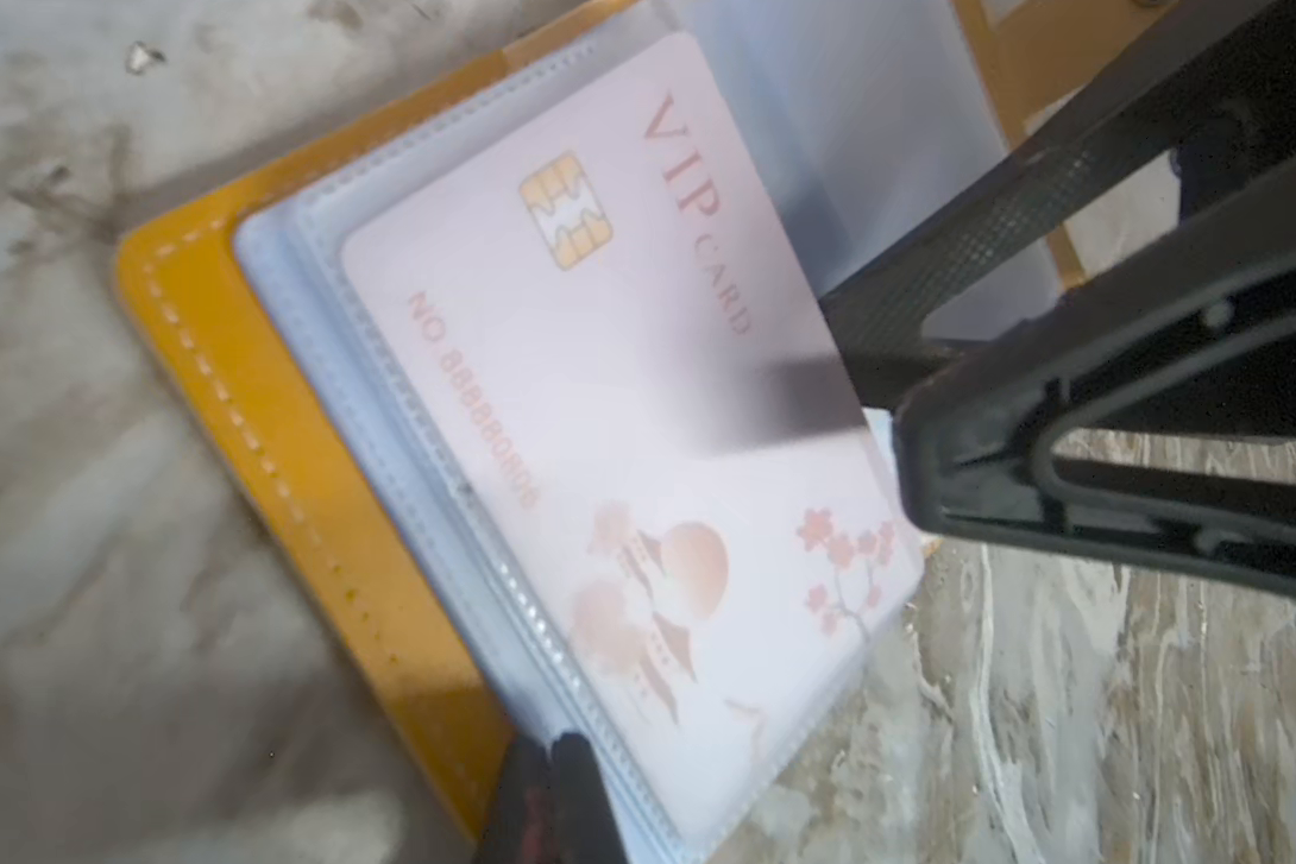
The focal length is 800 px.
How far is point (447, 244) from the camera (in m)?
0.092
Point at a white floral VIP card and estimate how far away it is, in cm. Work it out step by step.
Position in the image: (587, 300)
Edge pixels: (507, 135), (832, 691)
Apparent size = √((832 - 507)² + (691 - 135)²) = 644 px
Physical size ≈ 8.6 cm
Depth = focal length × physical size / apparent size = 800 × 8.6 / 644 = 10.7 cm
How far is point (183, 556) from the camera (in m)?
0.085
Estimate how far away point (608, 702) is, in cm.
9.8
